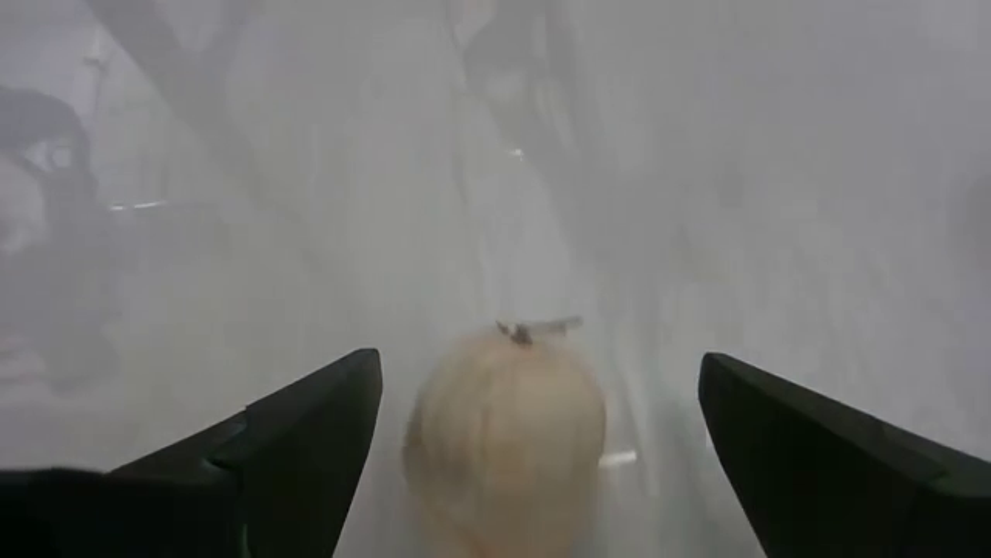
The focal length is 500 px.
1. From the fingertips, how would one move along the gripper's axes to arrive at the cream garlic bulb @ <502, 434>?
Left 0.010m; down 0.000m; back 0.023m
